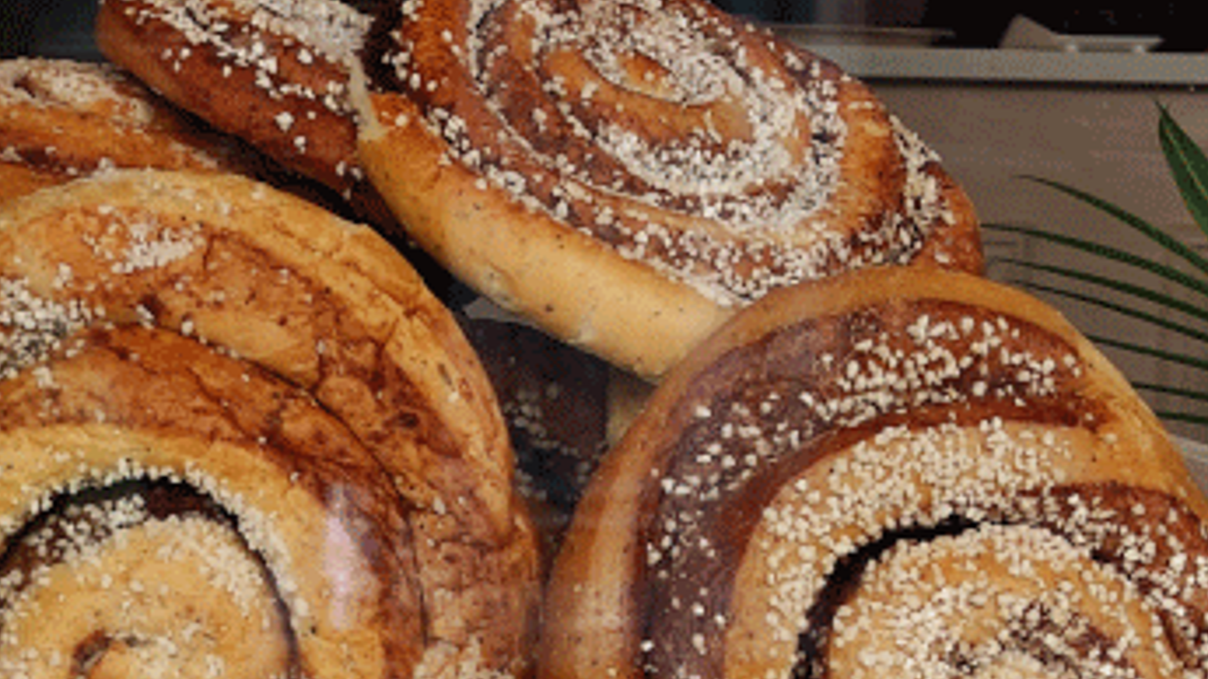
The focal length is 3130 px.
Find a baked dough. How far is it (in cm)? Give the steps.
Position in the image: (635, 152)
Edges: (362, 75), (978, 250)
Size in pixels = sqrt((978 - 362)^2 + (250 - 75)^2) = 640 px
True size: about 21.9 cm
Distance from the camera = focal length * true size / size in pixels = 3130 * 21.9 / 640 = 107.1 cm
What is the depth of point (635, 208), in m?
1.053
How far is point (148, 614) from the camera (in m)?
1.014
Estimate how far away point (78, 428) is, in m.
1.027
